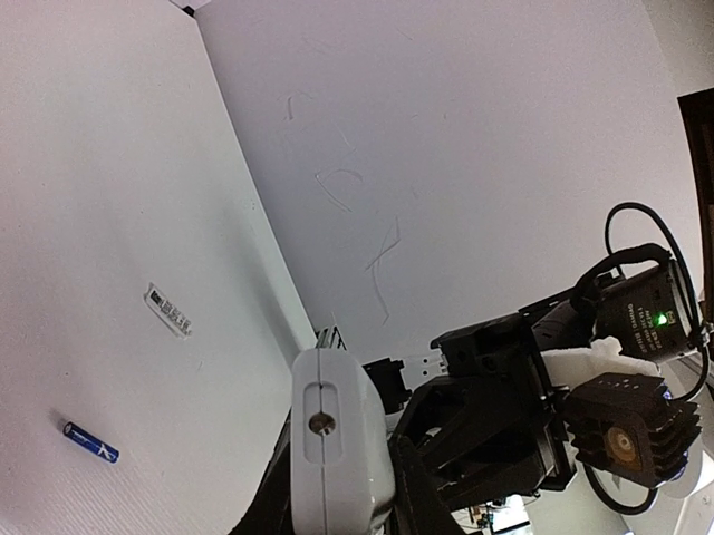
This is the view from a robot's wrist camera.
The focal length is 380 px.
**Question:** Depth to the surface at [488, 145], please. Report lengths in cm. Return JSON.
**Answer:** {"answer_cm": 67.3}

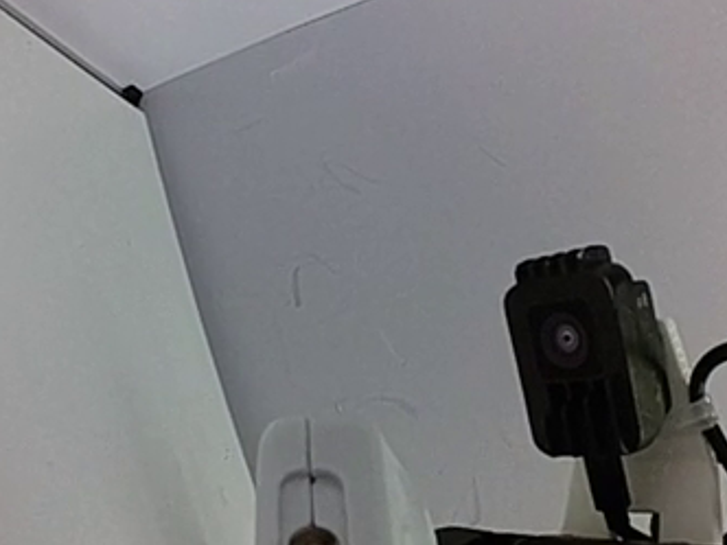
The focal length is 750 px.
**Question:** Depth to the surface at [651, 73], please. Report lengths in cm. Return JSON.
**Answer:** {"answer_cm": 80.8}

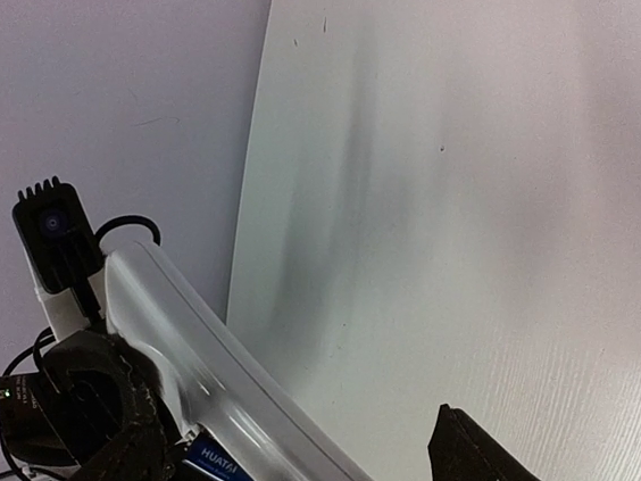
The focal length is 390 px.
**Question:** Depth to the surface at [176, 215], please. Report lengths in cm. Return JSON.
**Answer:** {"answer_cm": 56.2}

